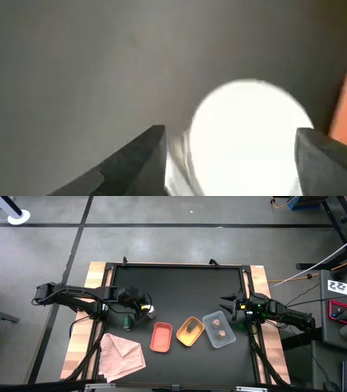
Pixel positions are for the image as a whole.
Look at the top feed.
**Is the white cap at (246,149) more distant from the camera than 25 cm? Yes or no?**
No.

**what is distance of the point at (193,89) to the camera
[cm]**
23.4

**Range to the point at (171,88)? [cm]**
23.3

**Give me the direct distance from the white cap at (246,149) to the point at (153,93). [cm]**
12.5

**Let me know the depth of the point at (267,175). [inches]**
4.3

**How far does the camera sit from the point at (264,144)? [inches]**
4.5

